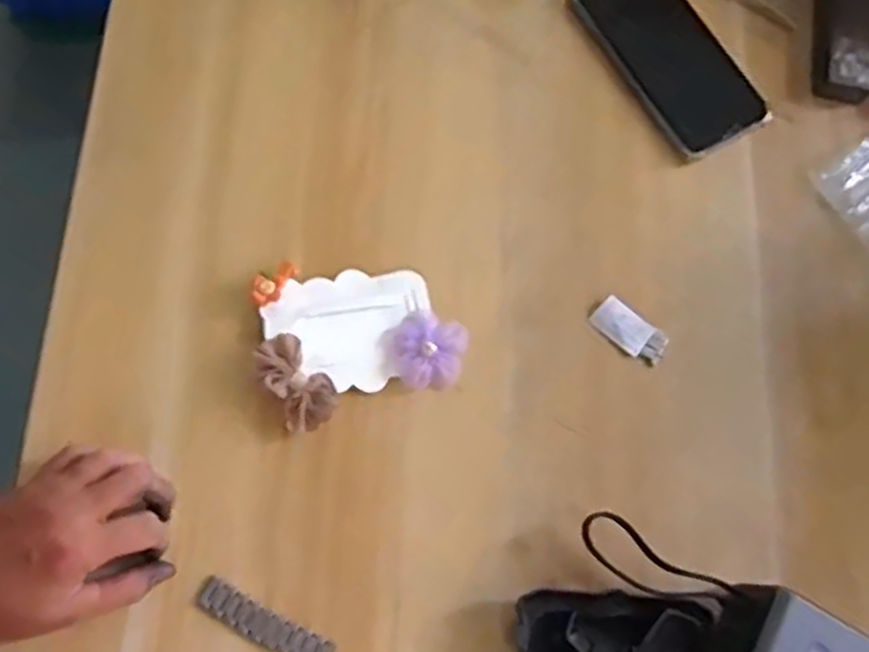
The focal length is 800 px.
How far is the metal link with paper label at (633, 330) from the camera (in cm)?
52.5
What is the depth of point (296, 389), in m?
0.48
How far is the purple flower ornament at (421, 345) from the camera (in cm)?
50.4
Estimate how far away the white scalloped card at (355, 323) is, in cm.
50.5
